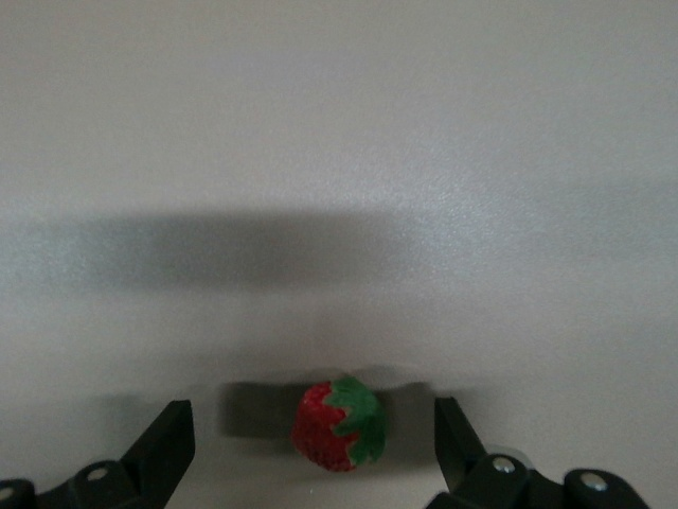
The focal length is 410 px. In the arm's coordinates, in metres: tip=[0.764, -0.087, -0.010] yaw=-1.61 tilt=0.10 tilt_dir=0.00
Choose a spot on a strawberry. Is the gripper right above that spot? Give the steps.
Strawberry: at (340, 423)
Where the gripper would land: (314, 405)
Offset right in the image: about 0.011 m
Offset up in the image: about 0.002 m
Image right, in the arm's axes = (cos(yaw), sin(yaw)) = (cos(-1.61), sin(-1.61)) = (-0.039, -0.999)
Image up, in the arm's axes = (-sin(yaw), cos(yaw)) = (0.999, -0.039)
Move = offset right * image right + offset up * image up = 0.011 * (-0.039, -0.999) + 0.002 * (0.999, -0.039) = (0.002, -0.011) m
New position = tip + move = (0.764, -0.087) + (0.002, -0.011) = (0.766, -0.098) m
Distance to move = sqrt(0.002^2 + (-0.011)^2) = 0.011 m
Lined up (within 0.02 m)? 0.011 < 0.02, so yes
